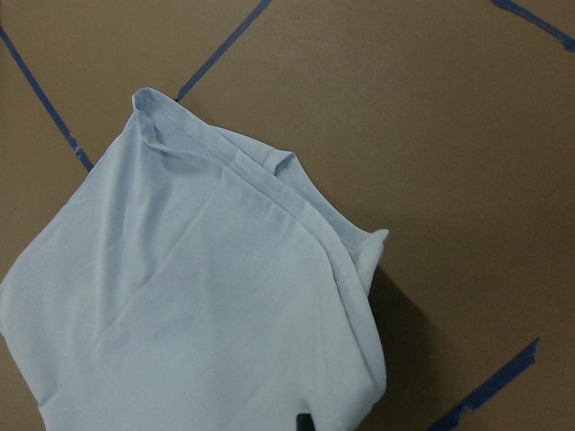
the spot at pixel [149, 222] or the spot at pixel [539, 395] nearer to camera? Of the spot at pixel [149, 222] and the spot at pixel [539, 395], the lower depth value goes to the spot at pixel [539, 395].
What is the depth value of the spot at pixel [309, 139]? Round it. From the viewpoint of this photo, the spot at pixel [309, 139] is 39 centimetres away.
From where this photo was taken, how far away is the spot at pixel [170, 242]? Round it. Relative to the camera, the spot at pixel [170, 242] sits at a depth of 39 centimetres.
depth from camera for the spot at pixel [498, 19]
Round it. The distance from the camera to the spot at pixel [498, 19] comes out to 35 centimetres.
